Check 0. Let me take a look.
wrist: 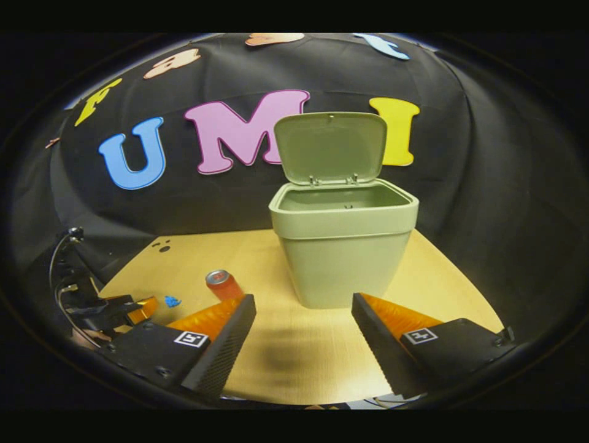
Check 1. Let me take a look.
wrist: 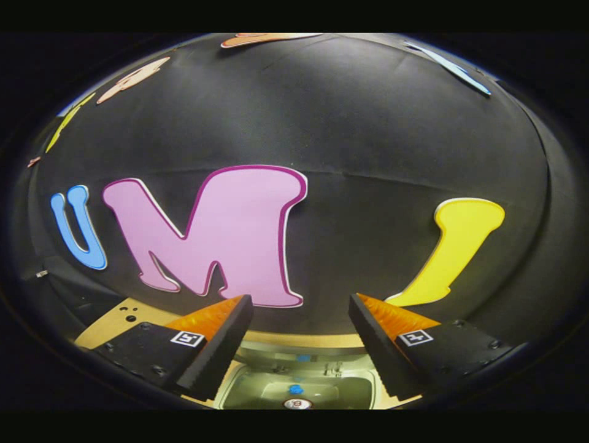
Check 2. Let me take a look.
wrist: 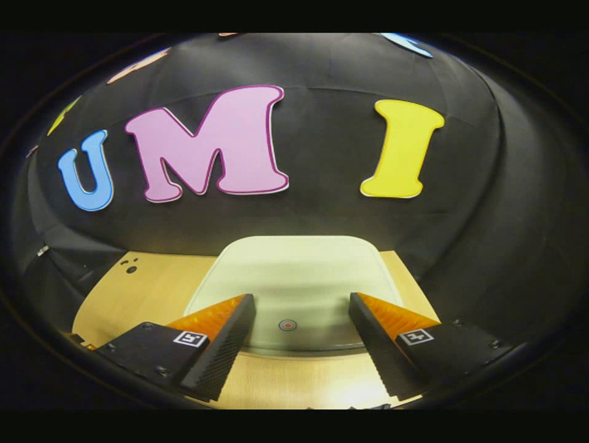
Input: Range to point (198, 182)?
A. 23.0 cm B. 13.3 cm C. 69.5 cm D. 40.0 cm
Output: D.
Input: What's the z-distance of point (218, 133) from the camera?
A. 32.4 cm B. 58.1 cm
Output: A.
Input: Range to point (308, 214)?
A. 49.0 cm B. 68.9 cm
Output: A.
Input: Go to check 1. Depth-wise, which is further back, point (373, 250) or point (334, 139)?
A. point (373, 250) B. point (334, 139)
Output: A.
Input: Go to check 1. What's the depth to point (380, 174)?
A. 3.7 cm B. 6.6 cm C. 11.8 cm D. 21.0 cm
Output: D.
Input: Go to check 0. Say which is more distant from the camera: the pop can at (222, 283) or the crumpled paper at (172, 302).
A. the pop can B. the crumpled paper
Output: B.
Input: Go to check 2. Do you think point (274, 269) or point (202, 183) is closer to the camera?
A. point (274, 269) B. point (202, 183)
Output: A.
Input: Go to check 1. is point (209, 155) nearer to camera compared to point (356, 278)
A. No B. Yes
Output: B.
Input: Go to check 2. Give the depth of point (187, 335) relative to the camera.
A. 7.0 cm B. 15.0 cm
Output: A.
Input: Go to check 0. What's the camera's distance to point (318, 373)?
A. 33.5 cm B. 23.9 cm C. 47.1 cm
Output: B.
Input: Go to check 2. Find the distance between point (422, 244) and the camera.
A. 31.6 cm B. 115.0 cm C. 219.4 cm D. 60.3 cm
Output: D.
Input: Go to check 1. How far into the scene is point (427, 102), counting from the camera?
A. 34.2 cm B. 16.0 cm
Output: B.
